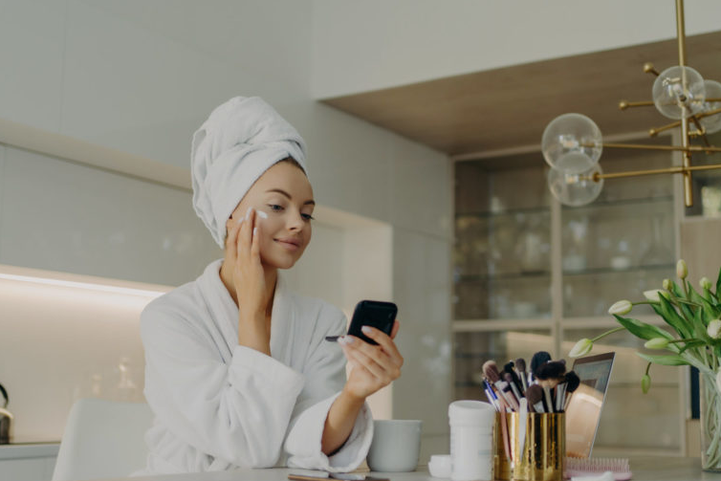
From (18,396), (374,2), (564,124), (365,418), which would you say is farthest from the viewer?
(374,2)

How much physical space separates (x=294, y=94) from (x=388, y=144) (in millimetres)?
787

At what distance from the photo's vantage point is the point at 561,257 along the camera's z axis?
4845 mm

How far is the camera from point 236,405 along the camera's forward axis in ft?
4.20

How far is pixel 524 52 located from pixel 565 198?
1.17 metres

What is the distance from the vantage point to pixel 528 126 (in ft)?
14.9

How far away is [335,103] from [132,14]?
1162 mm

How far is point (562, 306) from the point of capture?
189 inches

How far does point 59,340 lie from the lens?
3.51 meters

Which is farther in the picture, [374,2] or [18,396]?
[374,2]

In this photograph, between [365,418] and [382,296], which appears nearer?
[365,418]

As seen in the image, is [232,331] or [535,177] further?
[535,177]

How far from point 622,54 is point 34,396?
8.41ft

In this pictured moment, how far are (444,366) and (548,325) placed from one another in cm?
61

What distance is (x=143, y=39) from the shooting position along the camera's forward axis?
10.7 feet

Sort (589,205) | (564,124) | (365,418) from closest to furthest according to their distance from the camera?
(365,418) → (564,124) → (589,205)

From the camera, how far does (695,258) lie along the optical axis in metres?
4.27

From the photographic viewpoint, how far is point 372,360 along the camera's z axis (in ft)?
4.02

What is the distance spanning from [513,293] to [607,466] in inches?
147

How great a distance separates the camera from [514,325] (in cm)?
489

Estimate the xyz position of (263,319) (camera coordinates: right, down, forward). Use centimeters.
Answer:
(-15, 12, 141)

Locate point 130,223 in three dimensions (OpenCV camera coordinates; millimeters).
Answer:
(-860, -64, 3434)

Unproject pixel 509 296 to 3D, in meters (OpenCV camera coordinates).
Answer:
(0.82, 0.31, 4.99)
